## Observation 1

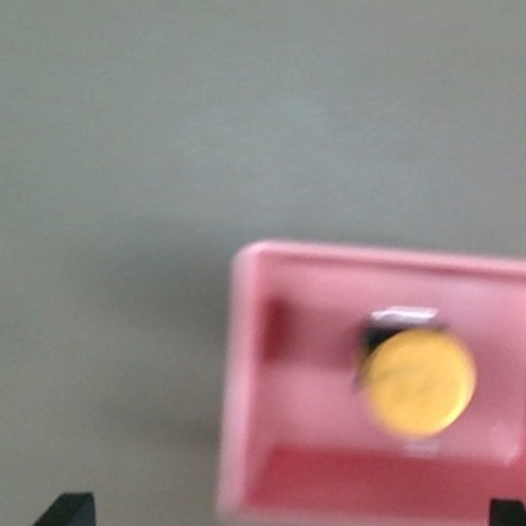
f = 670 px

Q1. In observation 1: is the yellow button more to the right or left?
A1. Right

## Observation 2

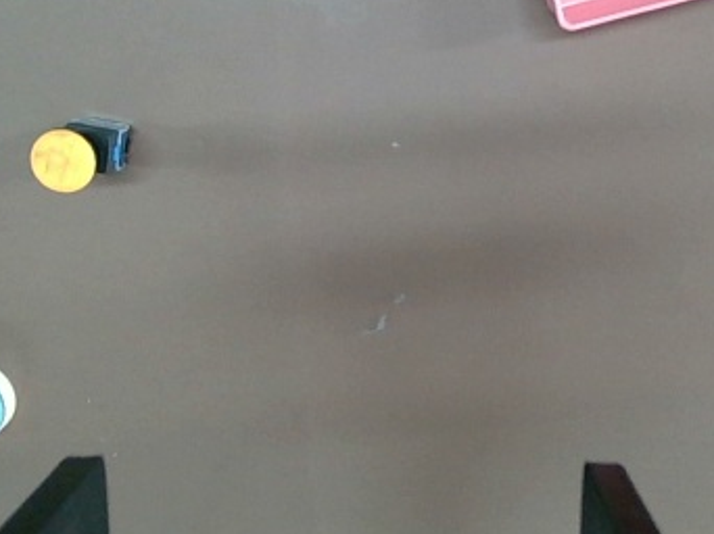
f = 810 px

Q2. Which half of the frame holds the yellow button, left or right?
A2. Left

